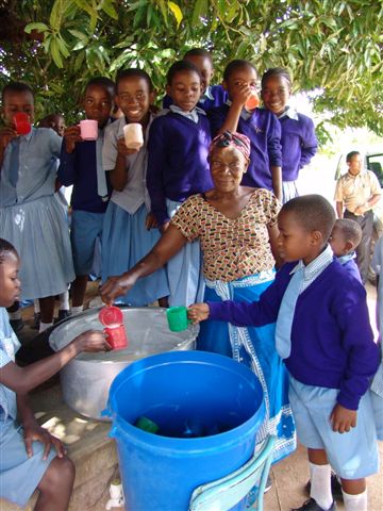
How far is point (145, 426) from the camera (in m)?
1.487
